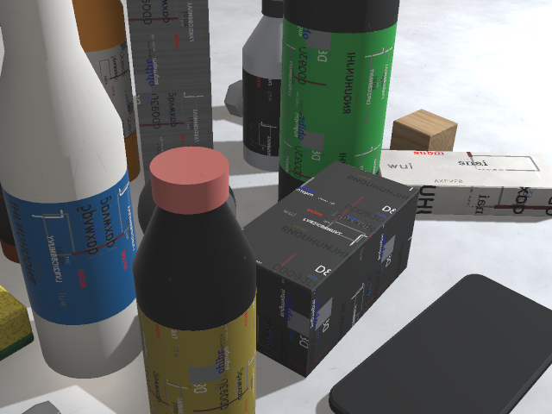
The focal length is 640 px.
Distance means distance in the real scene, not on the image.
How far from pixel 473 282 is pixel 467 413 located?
0.361 ft

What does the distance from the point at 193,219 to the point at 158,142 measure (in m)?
0.26

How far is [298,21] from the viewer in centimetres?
40.7

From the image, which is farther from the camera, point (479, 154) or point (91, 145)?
point (479, 154)

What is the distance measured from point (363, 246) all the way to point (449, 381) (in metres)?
0.09

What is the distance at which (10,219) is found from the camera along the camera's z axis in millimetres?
312

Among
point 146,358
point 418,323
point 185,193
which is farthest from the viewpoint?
point 418,323

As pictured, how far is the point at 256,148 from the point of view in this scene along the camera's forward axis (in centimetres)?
54.7

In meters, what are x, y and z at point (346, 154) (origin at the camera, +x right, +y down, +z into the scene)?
(0.049, -0.036, 0.444)

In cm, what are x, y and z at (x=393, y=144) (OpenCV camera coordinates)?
(10.3, -5.5, 56.4)

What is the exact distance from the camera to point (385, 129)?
0.63m

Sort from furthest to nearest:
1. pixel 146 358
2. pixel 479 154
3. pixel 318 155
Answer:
pixel 479 154
pixel 318 155
pixel 146 358

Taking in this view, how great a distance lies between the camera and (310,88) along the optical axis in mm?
423

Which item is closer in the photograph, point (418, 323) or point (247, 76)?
point (418, 323)

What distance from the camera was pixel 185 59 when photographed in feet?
1.51

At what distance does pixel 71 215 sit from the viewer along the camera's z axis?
0.30m

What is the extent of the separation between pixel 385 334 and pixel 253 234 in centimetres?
10.4

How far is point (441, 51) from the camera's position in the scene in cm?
82.4

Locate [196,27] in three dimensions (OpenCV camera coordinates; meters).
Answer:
(-0.056, -0.126, 0.451)

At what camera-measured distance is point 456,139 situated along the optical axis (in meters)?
0.61

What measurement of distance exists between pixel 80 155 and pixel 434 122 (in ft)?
1.15
